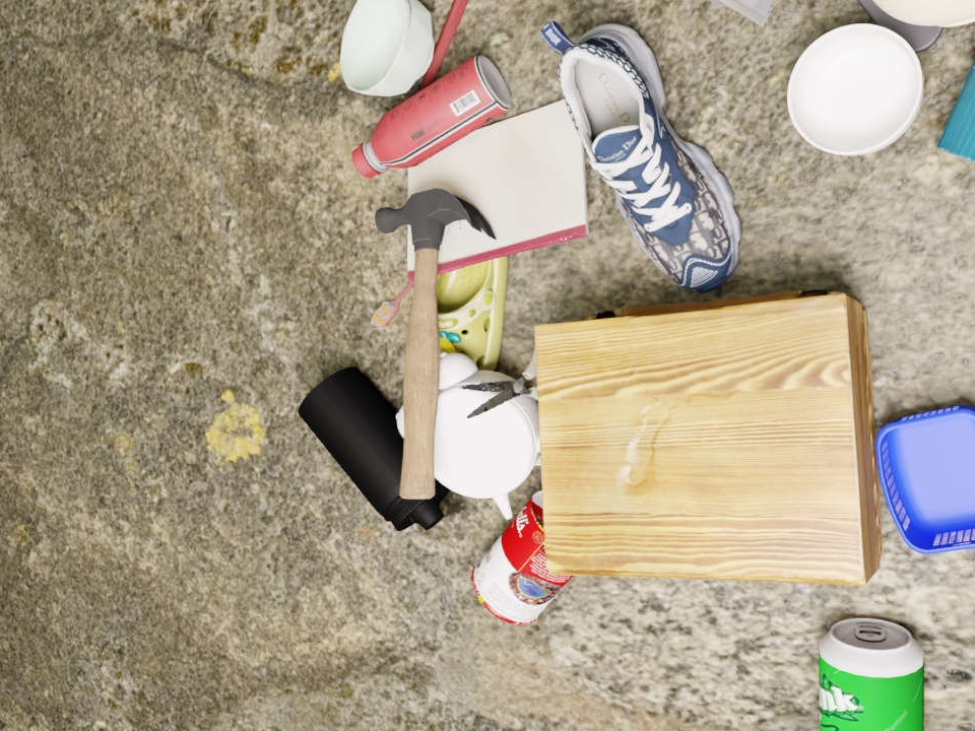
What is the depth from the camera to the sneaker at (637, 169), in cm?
83.2
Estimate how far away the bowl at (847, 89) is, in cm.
77.6
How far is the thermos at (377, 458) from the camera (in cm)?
104.9
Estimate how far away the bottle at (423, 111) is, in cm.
96.2
